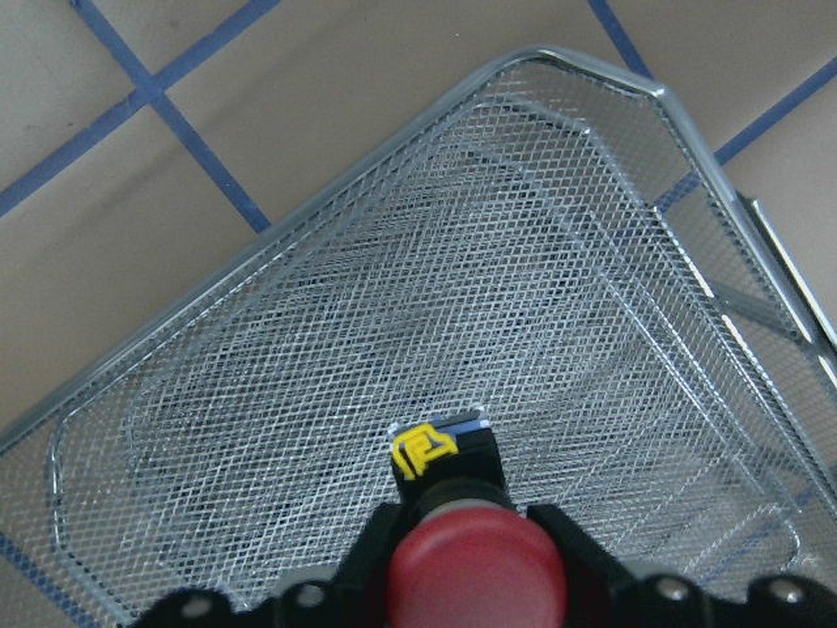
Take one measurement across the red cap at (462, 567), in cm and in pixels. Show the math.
True size ≈ 3.8 cm
Edge pixels: (390, 567), (563, 567)
Apparent size = 563 - 390 = 173 px
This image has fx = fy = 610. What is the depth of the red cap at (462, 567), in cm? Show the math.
Depth = focal length · true size / apparent size = 610 · 3.8 / 173 = 13.4 cm
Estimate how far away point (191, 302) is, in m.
0.204
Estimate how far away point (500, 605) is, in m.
0.128
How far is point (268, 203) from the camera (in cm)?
35.1
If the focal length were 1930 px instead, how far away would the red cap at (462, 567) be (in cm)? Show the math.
Depth = focal length · true size / apparent size = 1930 · 3.8 / 173 = 42.4 cm
